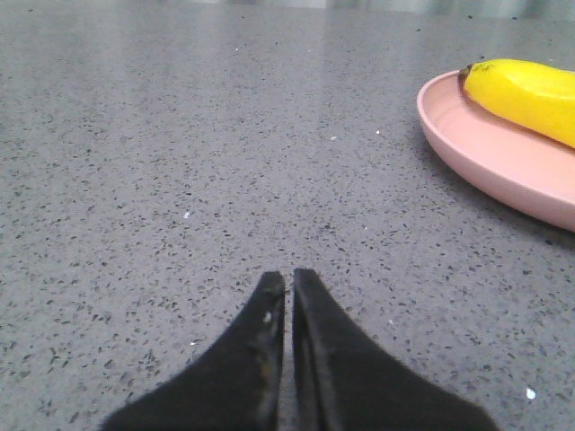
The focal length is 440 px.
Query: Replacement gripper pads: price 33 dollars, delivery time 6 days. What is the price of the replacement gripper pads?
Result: The replacement gripper pads cost 33 dollars.
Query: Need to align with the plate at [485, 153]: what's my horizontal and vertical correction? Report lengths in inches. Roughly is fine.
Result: For a straight-on approach to the plate at [485, 153], shift the end effector 5in to the right and 0in up.
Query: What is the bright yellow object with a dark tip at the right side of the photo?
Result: It is a banana.
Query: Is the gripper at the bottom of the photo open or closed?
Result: The gripper is closed.
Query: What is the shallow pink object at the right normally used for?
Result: Holding or serving food
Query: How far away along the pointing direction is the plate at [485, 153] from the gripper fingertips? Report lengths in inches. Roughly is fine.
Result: In the gripper's forward direction, the gap from the tips to the plate at [485, 153] measures 7in.
